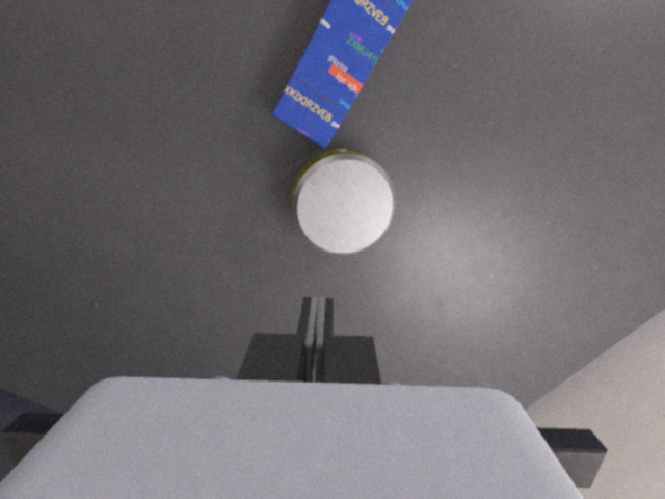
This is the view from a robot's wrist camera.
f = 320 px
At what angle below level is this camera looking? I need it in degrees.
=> 65°
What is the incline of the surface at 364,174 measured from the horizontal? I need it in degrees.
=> 0°
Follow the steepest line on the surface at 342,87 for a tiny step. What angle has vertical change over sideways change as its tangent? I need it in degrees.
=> 0°
